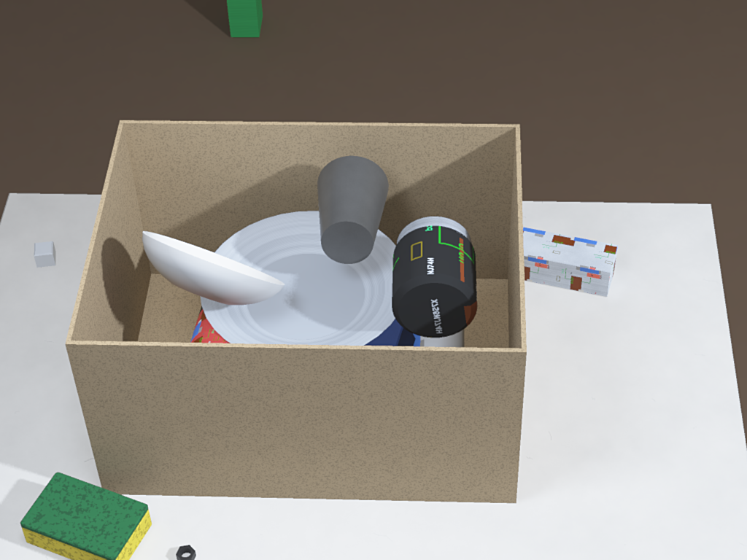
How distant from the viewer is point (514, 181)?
153.8 centimetres

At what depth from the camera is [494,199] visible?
63.19 inches

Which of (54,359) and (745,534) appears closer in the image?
(745,534)

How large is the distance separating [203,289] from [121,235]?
17.2 centimetres

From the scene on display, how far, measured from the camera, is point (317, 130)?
5.079 ft

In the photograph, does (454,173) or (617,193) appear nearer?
(454,173)

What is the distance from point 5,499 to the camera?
4.938 feet

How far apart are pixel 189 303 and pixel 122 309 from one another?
0.419 ft

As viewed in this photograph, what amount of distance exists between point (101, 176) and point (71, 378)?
4.651 feet

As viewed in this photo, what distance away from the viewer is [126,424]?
4.677 ft

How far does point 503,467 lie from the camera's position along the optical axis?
144.6 centimetres

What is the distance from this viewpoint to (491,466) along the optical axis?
144.6 cm

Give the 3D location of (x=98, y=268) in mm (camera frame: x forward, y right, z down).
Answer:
(1455, -258, -11)

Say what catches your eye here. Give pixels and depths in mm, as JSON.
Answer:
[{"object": "bowl", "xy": [207, 273], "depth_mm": 1403}, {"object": "cube", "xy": [44, 254], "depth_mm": 1711}]

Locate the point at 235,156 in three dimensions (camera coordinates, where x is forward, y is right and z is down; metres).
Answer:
(1.578, -0.140, -0.126)

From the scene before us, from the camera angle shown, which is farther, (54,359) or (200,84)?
(200,84)

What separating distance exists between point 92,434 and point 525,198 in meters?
1.59

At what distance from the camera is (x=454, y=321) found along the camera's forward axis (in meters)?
1.44
